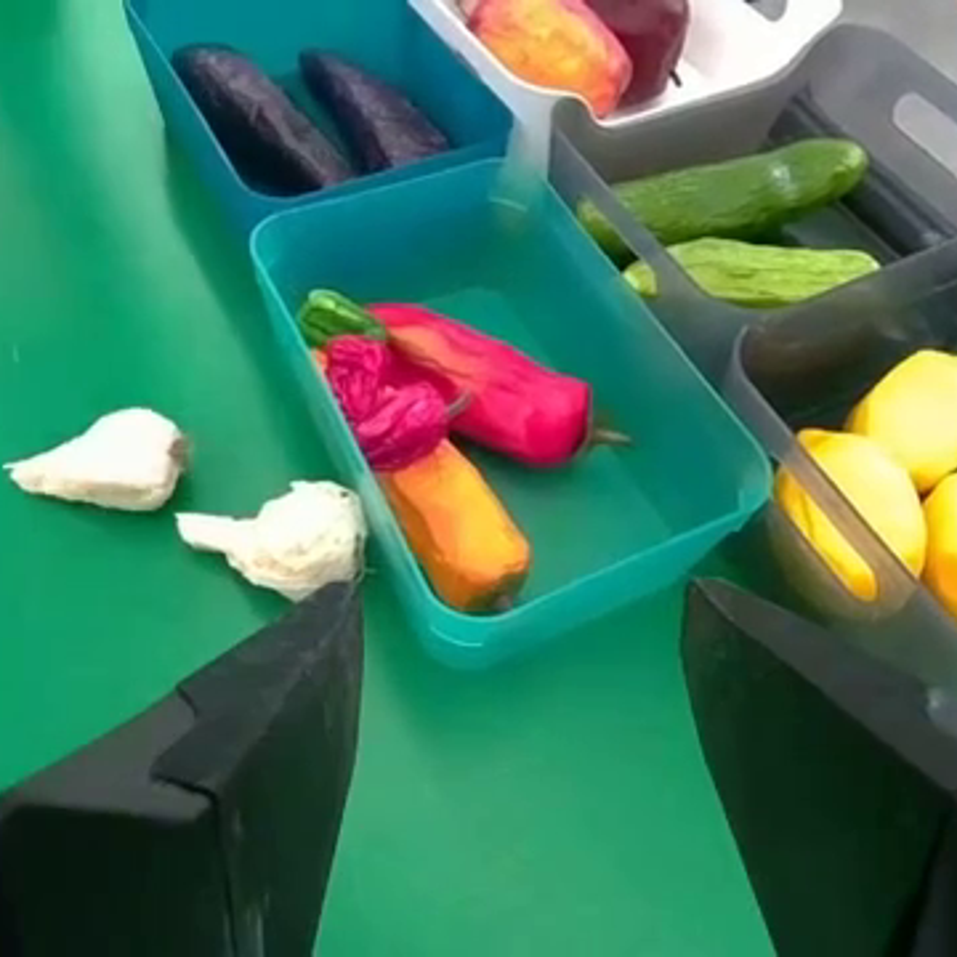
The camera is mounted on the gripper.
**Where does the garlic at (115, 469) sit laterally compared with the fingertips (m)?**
About 0.132 m to the left.

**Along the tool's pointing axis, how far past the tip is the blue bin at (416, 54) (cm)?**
About 37.3 cm.

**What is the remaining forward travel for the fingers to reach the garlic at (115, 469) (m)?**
That'd be 0.203 m.

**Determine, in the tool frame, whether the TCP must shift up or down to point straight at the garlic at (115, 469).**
Shift down.

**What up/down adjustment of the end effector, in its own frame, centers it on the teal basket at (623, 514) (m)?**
Move the gripper 0.079 m down.

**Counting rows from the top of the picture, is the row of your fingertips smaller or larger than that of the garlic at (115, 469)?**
The row number is larger for the fingertips.

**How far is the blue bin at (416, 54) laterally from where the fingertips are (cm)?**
Just about 2.6 cm to the left.

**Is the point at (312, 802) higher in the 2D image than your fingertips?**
No.

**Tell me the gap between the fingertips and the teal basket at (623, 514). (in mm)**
The gap is 244 mm.

